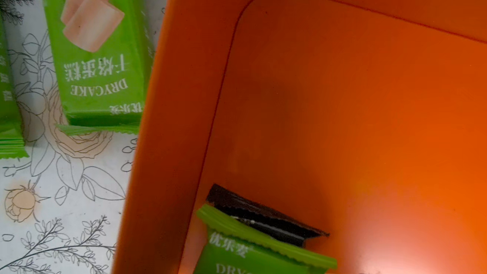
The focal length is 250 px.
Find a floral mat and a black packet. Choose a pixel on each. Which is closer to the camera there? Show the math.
Floral mat: at (33, 231), depth ≈ 13.6 cm
Black packet: at (264, 221), depth ≈ 10.5 cm
Comparison: 10.5 < 13.6
Answer: black packet
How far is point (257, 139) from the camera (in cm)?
12.0
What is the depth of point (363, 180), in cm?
11.8
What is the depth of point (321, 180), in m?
0.119
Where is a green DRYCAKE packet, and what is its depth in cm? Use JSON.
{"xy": [264, 266], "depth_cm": 8.9}
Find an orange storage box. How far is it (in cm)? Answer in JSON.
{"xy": [418, 123], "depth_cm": 11.4}
